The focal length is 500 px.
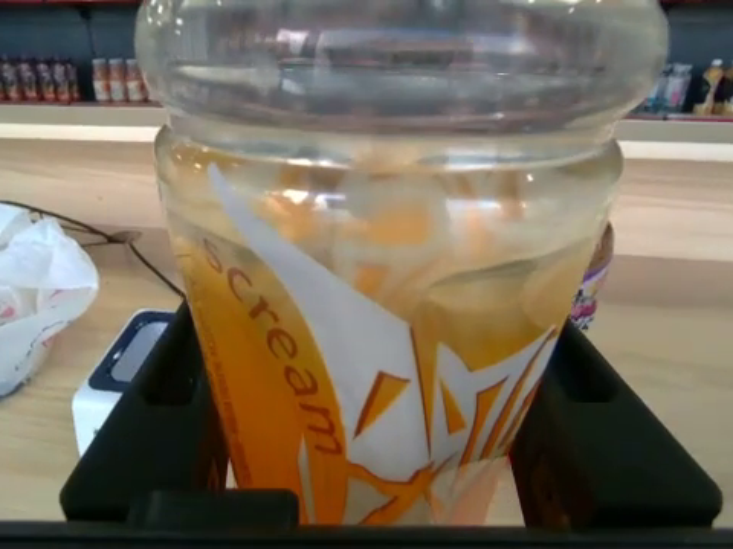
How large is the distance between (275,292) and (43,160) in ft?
2.65

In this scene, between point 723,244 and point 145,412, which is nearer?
point 145,412

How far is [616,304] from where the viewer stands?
1.911ft

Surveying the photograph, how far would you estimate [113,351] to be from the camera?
1.211ft

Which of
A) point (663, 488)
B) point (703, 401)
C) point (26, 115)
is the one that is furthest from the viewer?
point (26, 115)

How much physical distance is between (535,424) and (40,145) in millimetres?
812

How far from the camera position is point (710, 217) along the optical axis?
0.66m

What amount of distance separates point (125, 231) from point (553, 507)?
2.543 feet

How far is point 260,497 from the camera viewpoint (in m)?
0.06

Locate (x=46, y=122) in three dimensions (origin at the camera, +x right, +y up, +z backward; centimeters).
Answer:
(-40.6, 19.3, -60.1)

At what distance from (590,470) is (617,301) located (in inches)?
22.63

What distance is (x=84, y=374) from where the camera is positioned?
1.436 feet

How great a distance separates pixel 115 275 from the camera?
2.009 ft

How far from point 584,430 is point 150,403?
67mm

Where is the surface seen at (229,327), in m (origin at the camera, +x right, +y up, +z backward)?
(-0.020, -0.008, -0.071)

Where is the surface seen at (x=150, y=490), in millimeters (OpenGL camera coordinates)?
(-28, -28, -63)

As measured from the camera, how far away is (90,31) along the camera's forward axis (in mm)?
2014

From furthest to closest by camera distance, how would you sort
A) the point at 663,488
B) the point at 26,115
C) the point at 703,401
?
the point at 26,115 > the point at 703,401 > the point at 663,488

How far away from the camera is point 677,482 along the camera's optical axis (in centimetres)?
6.8

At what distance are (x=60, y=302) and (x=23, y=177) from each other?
39.0 cm

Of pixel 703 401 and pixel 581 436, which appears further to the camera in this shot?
pixel 703 401

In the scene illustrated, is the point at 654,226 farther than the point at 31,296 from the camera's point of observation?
Yes

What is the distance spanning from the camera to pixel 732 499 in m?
0.36
